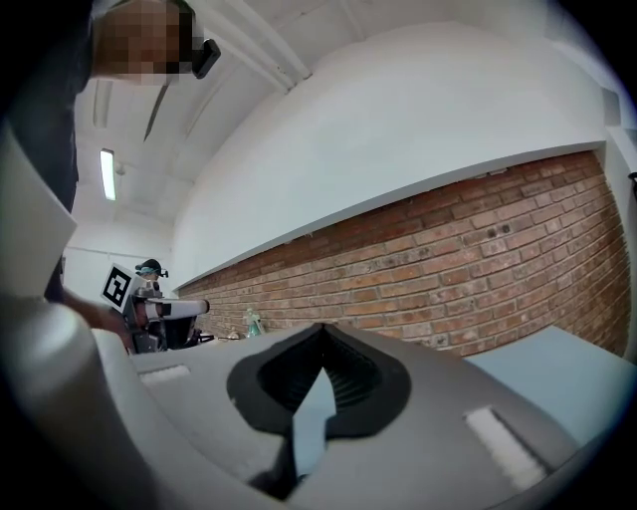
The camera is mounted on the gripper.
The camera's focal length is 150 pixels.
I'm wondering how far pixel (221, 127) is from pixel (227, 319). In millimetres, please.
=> About 2109 mm, straight-line.
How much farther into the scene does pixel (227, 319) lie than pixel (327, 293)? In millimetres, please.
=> Just about 464 mm.
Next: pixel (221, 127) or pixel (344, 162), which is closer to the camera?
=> The nearer one is pixel (344, 162).
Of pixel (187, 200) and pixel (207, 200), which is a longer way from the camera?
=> It would be pixel (187, 200).
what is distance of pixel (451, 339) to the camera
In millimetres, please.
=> Maybe 397 mm.
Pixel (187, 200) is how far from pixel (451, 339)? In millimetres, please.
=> I get 3512 mm.
